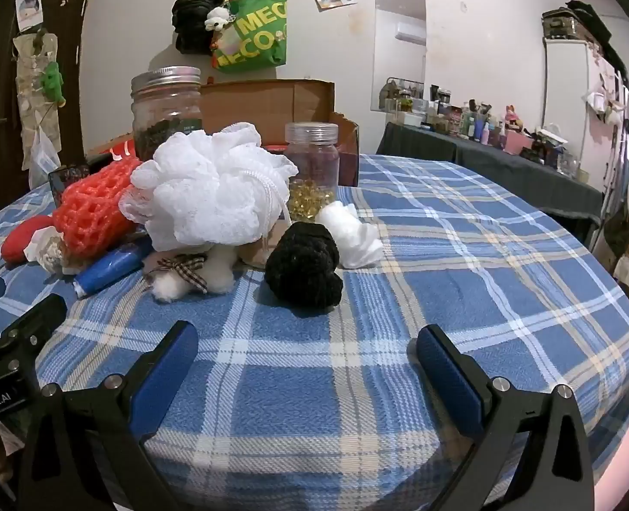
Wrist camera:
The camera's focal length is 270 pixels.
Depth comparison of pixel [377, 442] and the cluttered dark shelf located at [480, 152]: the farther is the cluttered dark shelf located at [480, 152].
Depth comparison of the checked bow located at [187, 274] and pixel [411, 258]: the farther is pixel [411, 258].
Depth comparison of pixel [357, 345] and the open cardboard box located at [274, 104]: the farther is the open cardboard box located at [274, 104].
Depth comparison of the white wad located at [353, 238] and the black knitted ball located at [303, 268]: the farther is the white wad.
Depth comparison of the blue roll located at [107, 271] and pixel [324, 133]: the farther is pixel [324, 133].
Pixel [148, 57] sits 0.923 metres from the camera.
